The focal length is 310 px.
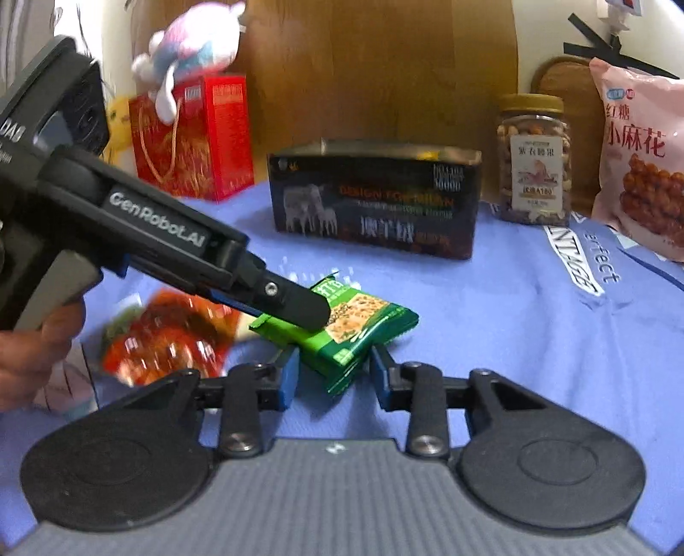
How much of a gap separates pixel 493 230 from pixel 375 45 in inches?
11.84

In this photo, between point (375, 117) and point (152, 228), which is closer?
point (152, 228)

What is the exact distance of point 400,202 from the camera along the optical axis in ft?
0.838

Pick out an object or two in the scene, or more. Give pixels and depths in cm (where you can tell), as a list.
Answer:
- snack pack (342, 332): 13.8 cm
- box (376, 201): 26.5 cm
- big bag (641, 158)
- cloth (492, 334): 17.1 cm
- gift bag (193, 137): 40.6 cm
- jar (533, 161): 28.5 cm

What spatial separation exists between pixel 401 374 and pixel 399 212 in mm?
186

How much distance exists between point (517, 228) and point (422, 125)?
20.7 centimetres

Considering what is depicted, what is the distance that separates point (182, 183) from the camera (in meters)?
0.456

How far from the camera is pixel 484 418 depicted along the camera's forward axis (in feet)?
0.215

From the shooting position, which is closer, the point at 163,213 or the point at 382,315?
the point at 163,213

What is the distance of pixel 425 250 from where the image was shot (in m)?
0.266

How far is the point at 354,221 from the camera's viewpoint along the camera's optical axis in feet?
0.932

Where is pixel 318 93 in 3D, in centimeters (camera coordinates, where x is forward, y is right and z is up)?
(43.3, -2.3, 27.7)

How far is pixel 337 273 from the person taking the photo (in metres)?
0.246

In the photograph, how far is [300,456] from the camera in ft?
0.175

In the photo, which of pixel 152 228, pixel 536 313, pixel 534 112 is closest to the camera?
pixel 152 228

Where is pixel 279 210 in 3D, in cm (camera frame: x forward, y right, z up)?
(31.6, -5.5, 6.6)

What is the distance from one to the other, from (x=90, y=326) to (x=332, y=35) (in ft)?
1.541

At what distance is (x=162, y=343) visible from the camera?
16.0cm
